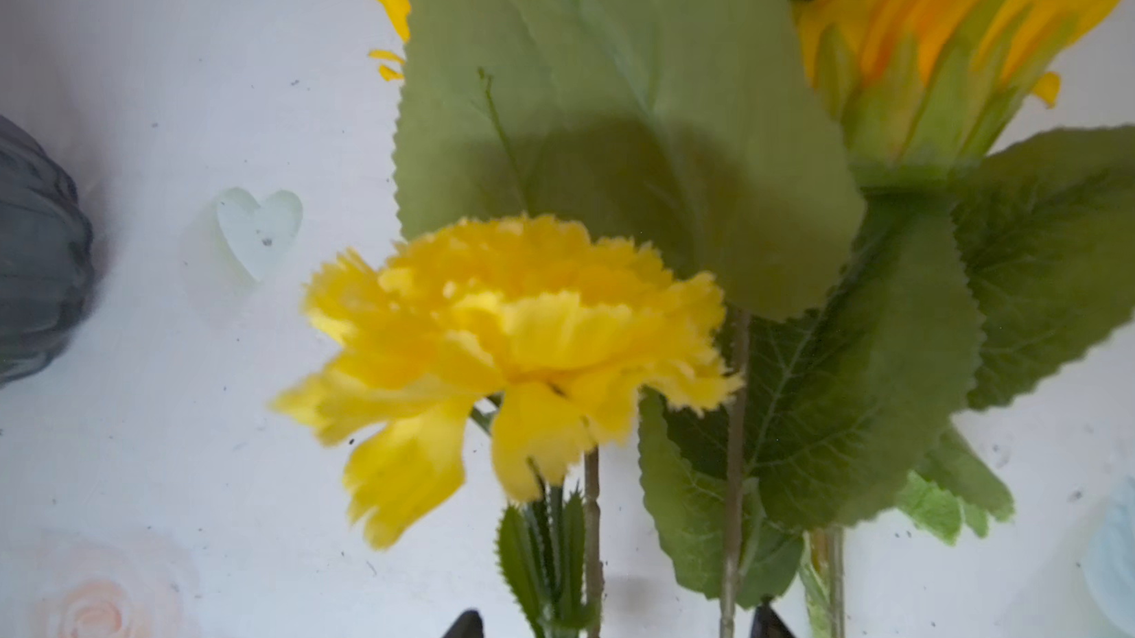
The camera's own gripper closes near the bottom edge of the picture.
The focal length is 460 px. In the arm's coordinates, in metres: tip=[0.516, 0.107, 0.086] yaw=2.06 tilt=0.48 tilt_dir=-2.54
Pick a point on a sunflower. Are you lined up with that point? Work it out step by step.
Sunflower: at (951, 40)
Going straight down, the gripper lands at: (630, 516)
Gap right in the picture: about 0.064 m
Gap up in the picture: about 0.109 m
Picture right, in the arm's axes = (cos(yaw), sin(yaw)) = (cos(2.06), sin(2.06)) = (-0.470, 0.883)
Picture up, in the arm's axes = (-sin(yaw), cos(yaw)) = (-0.883, -0.470)
Move = gap right * picture right + gap up * picture up = 0.064 * (-0.470, 0.883) + 0.109 * (-0.883, -0.470) = (-0.126, 0.005) m
New position = tip + move = (0.516, 0.107) + (-0.126, 0.005) = (0.390, 0.112) m
Length of the move = sqrt((-0.126)^2 + 0.005^2) = 0.126 m
Lined up (within 0.02 m)? 0.126 >= 0.02, so no
